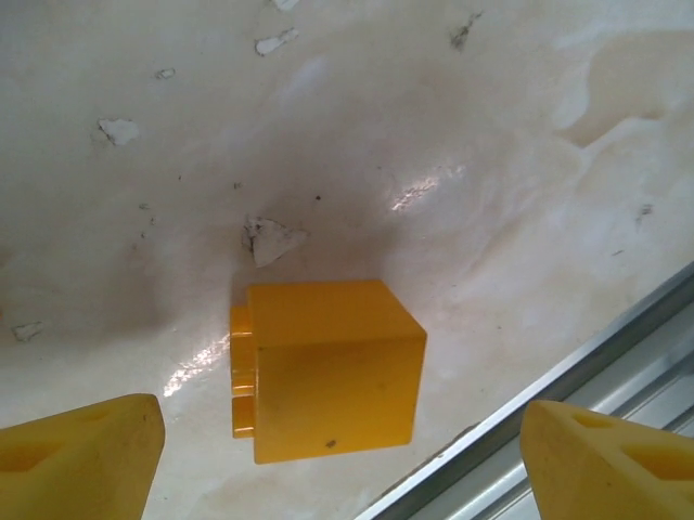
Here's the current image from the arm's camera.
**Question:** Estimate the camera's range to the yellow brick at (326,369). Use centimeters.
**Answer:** 9.2cm or so.

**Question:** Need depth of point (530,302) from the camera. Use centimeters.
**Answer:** Approximately 14.0cm.

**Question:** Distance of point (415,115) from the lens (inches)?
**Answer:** Estimated at 4.3in.

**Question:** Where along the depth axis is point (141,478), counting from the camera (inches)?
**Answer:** Roughly 3.4in from the viewpoint.

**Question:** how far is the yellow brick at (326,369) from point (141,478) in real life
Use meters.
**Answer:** Somewhere around 0.043m.

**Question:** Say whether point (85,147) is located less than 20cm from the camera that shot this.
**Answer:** Yes

